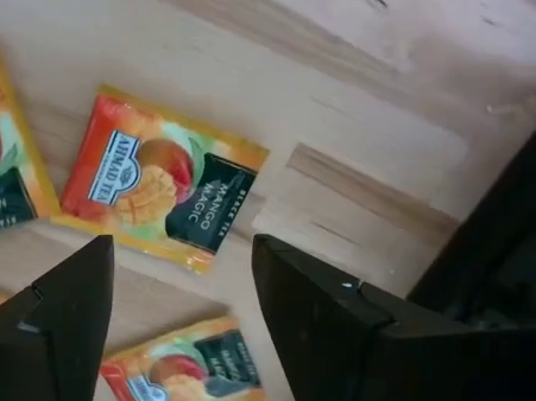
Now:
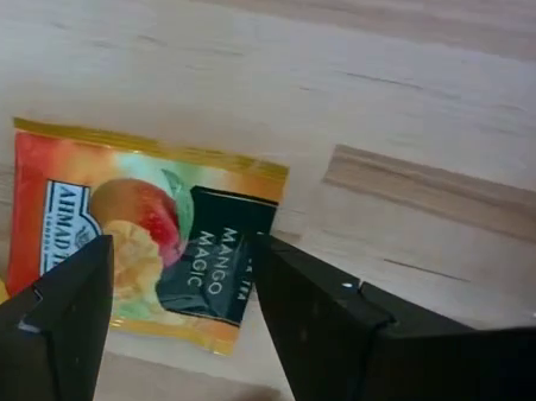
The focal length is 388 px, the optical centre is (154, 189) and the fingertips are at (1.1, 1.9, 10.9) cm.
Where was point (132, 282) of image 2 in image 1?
[150, 212]
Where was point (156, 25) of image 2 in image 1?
[205, 42]
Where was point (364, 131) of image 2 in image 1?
[316, 136]
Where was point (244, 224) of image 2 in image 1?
[234, 183]
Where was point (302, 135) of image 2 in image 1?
[280, 132]
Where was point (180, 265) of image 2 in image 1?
[186, 204]
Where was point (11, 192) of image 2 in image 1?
[80, 134]
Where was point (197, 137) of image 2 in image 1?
[214, 119]
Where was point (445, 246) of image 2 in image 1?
[348, 219]
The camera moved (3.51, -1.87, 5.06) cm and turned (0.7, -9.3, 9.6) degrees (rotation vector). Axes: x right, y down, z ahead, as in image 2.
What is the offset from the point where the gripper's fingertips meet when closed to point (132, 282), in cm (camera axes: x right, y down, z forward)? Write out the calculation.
Same point in image 1: (150, 212)
Lens distortion: small
Without the rotation = (150, 212) rotated by (-0.7, 9.3, -9.6) degrees = (218, 212)
Parallax in x = 218 - 132 = 86 px
Pixels from centre = 218 - 154 = 64 px
Depth = (focal length * move right - pixels from centre * move ahead) / parallax = (388 * 3.51 - 64 * 5.06) / 86 = (1361.88 - 323.84) / 86 = 1038.04 / 86 = 12.1 cm
Right of the camera = (x - centre x) * depth / focal length = (132 - 154) * 12.1 / 388 = -0.7 cm
Down from the camera = (y - centre y) * depth / focal length = (282 - 189) * 12.1 / 388 = 2.9 cm
From the fingertips = (right, down, depth) - fingertips = (-0.7, 2.9, 12.1) - (1.1, 1.9, 10.9) = (-1.8, 1.0, 1.2) cm
Would closing now pinch that exact spot? maybe
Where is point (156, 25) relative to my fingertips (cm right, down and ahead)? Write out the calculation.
Same point in image 1: (205, 42)
Lens distortion: small
Without the rotation = (205, 42) rotated by (-0.7, 9.3, -9.6) degrees = (244, 31)
Parallax in x = 244 - 156 = 88 px
Pixels from centre = 244 - 154 = 90 px
Depth = (focal length * move right - pixels from centre * move ahead) / parallax = (388 * 3.51 - 90 * 5.06) / 88 = (1361.88 - 455.4) / 88 = 906.48 / 88 = 10.3 cm
Right of the camera = (x - centre x) * depth / focal length = (156 - 154) * 10.3 / 388 = 0.1 cm
Down from the camera = (y - centre y) * depth / focal length = (25 - 189) * 10.3 / 388 = -4.4 cm
From the fingertips = (right, down, depth) - fingertips = (0.1, -4.4, 10.3) - (1.1, 1.9, 10.9) = (-1.0, -6.3, -0.6) cm
Would closing now pinch that exact spot? no
